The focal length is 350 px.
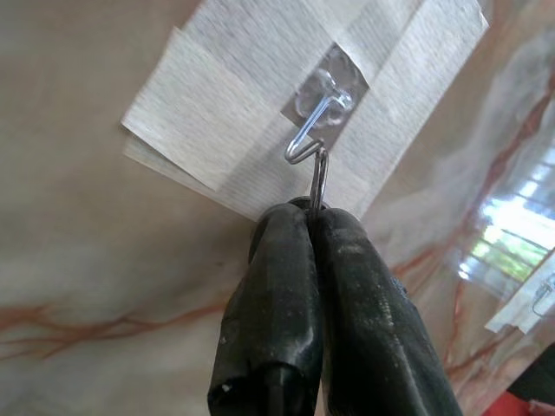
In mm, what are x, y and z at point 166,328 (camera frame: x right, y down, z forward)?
(-36, 42, 116)

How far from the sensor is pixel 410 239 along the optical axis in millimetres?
161

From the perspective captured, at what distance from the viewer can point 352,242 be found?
85 mm

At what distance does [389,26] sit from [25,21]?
8.8 centimetres

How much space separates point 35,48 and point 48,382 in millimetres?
95

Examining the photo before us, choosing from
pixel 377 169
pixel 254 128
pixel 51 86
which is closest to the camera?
pixel 51 86

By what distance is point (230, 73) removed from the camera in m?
0.09

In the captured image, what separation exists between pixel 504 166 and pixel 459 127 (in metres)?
0.06

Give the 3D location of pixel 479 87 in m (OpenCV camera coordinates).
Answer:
(0.078, -0.045, 0.131)

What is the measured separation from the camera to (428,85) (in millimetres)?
117

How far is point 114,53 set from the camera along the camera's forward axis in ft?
0.24

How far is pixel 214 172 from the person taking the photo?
0.10 m

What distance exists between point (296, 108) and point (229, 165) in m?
0.03

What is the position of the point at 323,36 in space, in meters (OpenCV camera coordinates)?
(0.013, -0.045, 0.092)

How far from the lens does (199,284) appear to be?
11.2cm

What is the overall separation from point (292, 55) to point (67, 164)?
0.06 m

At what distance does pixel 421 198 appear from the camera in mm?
147

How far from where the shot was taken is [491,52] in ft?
0.41

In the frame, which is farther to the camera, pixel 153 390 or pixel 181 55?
pixel 153 390

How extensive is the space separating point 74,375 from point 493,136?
0.19 meters

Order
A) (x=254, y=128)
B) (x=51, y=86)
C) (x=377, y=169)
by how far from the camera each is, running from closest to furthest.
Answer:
(x=51, y=86) < (x=254, y=128) < (x=377, y=169)

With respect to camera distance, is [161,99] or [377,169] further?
[377,169]

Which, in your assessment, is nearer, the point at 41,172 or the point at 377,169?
the point at 41,172
